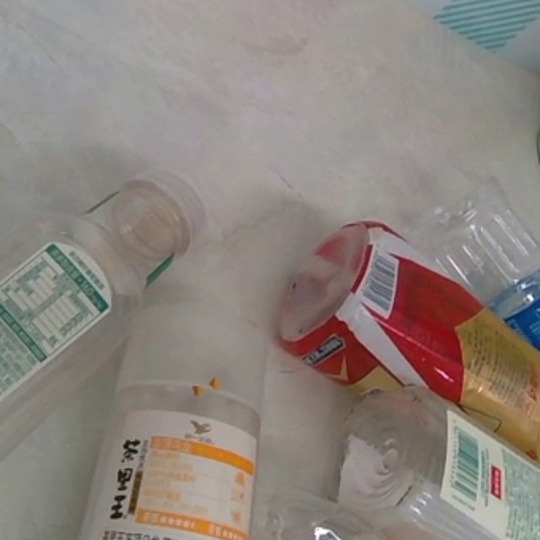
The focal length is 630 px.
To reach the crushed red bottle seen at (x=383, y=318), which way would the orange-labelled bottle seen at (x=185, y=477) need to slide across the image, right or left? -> right
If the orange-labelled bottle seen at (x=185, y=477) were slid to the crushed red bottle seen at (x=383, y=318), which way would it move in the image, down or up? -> up
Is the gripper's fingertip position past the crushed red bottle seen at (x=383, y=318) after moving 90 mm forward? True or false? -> False.
